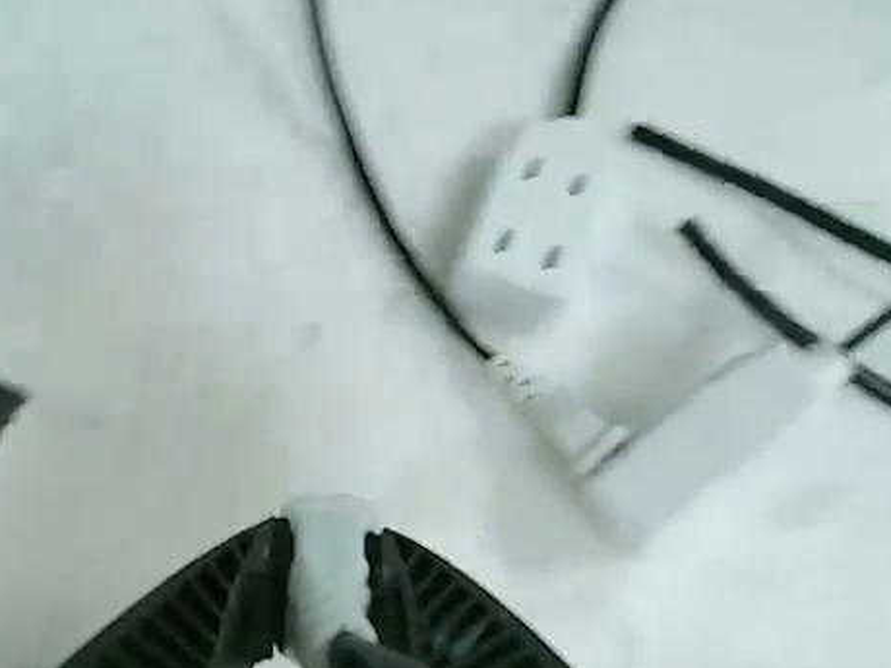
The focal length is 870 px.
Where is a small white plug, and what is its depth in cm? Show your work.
Pixel: (324, 605)
Edge pixels: (286, 599), (370, 597)
Size in pixels = sqrt((370 - 286)^2 + (599 - 597)^2) = 84 px
Real size: about 1.2 cm
Depth = focal length * real size / size in pixels = 870 * 1.2 / 84 = 12.4 cm
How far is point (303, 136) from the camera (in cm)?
22.8
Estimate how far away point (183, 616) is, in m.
0.11
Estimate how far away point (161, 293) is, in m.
0.21
